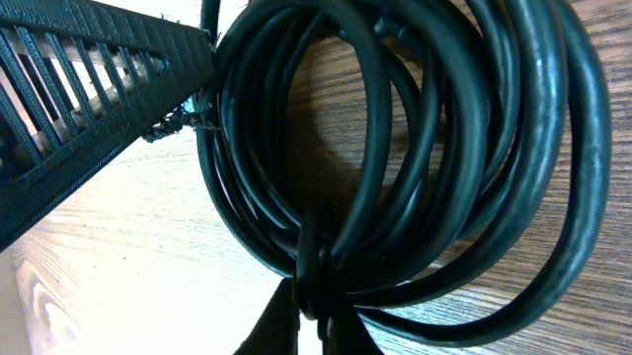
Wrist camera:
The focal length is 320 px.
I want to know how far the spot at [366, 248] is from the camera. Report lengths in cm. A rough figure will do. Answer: Around 9 cm.
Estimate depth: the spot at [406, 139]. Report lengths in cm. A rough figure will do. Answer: About 10 cm.
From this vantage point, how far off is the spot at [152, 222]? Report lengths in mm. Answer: Roughly 219 mm from the viewpoint.
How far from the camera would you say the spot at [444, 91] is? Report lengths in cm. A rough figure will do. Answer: It's 8 cm away.
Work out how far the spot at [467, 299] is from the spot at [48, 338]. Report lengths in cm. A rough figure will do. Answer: The distance is about 63 cm.
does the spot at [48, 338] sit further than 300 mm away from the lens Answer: Yes
